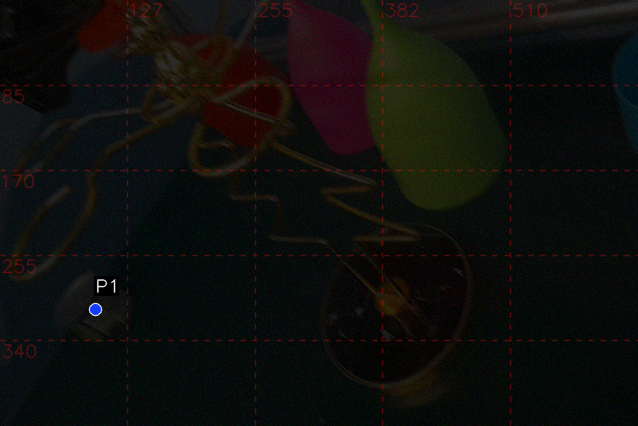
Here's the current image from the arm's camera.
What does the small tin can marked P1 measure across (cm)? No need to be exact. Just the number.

10

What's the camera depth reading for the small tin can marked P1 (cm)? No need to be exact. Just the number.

64

